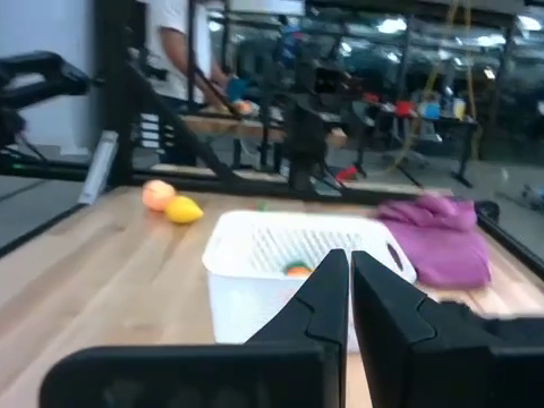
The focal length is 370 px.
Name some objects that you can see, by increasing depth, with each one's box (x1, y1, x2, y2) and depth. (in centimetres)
- white plastic basket: [203, 211, 416, 343], 45.3 cm
- yellow lemon: [164, 196, 204, 224], 58.6 cm
- purple cloth: [376, 195, 491, 289], 61.6 cm
- orange peach: [142, 180, 176, 212], 61.9 cm

